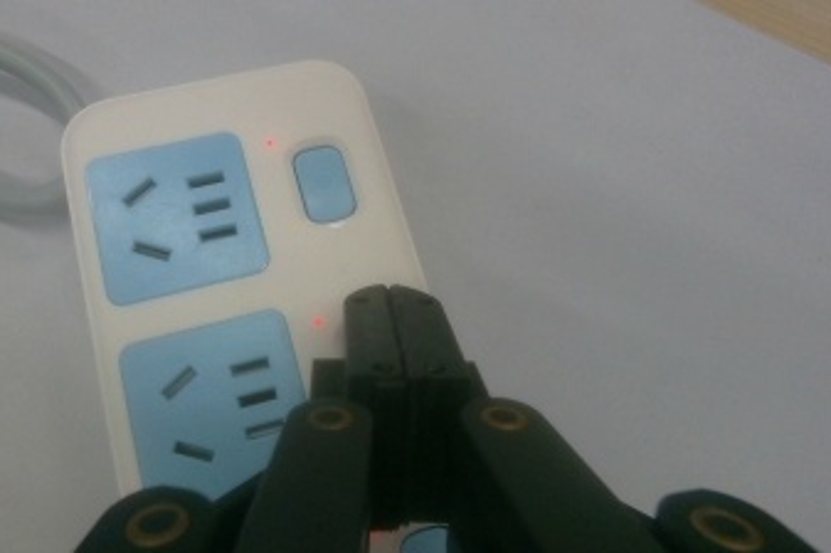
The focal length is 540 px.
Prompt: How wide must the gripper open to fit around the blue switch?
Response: 0.012 m.

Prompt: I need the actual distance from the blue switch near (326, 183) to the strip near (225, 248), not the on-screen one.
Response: 0.027 m.

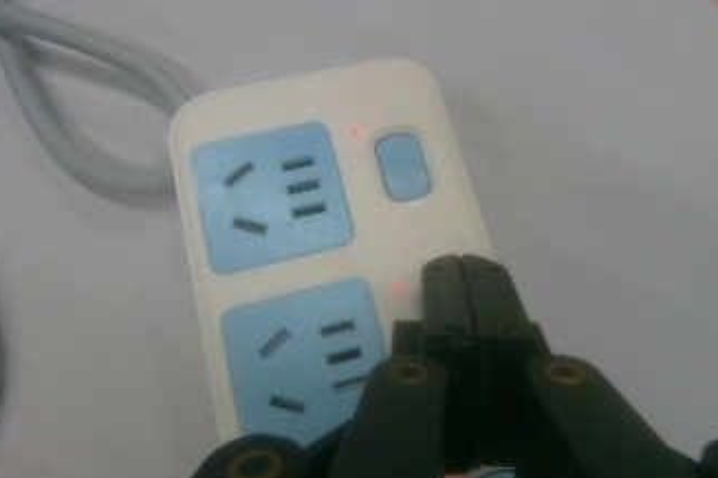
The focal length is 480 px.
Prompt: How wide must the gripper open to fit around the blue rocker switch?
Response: 0.011 m.

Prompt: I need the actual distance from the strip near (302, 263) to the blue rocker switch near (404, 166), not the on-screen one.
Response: 0.035 m.

